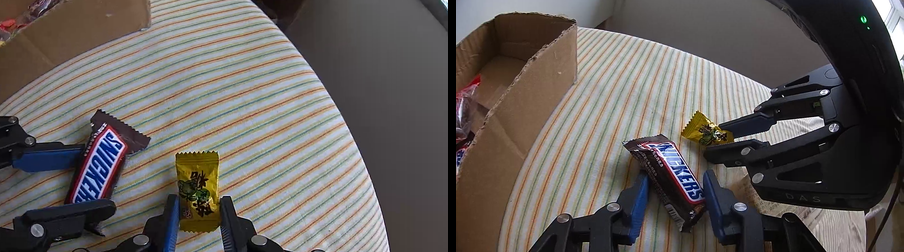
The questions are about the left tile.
Measured across, the small yellow candy at pixel (197, 182) comes to 1 in.
The physical length of the small yellow candy at pixel (197, 182) comes to roughly 2 in.
The photo places the box at pixel (80, 24) at a depth of 4 in.
The distance from the camera to the small yellow candy at pixel (197, 182) is 5 in.
Taking depth into account, the box at pixel (80, 24) and the small yellow candy at pixel (197, 182) are 6 in apart.
